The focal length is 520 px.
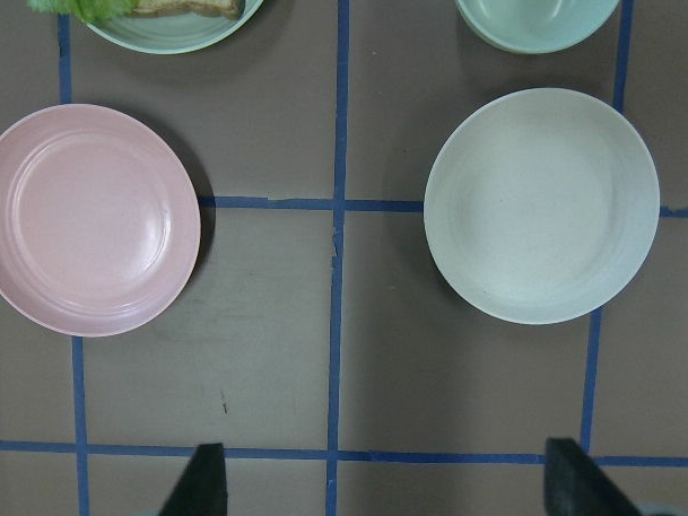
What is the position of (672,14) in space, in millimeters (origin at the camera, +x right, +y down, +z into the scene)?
(284, -211, 455)

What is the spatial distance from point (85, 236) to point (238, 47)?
0.219m

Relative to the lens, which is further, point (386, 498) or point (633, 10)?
point (386, 498)

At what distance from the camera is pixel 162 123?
468 millimetres

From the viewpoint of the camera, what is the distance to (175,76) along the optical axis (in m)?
0.462

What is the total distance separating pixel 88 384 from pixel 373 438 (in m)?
0.277

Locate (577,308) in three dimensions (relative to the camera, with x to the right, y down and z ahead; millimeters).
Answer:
(205, 45, 461)

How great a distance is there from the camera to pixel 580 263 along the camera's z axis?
0.471 meters

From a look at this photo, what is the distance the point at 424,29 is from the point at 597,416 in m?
0.392

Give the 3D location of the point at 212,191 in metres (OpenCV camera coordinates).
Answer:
(-0.119, -0.060, 0.475)

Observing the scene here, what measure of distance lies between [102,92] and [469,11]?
0.320 meters

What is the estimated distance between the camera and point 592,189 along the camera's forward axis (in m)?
0.464

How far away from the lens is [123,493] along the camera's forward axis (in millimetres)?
510

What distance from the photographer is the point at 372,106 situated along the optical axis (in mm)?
465

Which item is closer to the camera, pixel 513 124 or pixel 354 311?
pixel 513 124

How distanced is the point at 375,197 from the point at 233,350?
0.643 ft

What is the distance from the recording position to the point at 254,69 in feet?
1.512

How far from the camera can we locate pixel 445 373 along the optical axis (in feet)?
1.623

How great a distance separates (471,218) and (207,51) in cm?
27.4

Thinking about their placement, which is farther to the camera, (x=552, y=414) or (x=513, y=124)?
(x=552, y=414)

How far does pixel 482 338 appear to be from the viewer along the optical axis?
491 millimetres
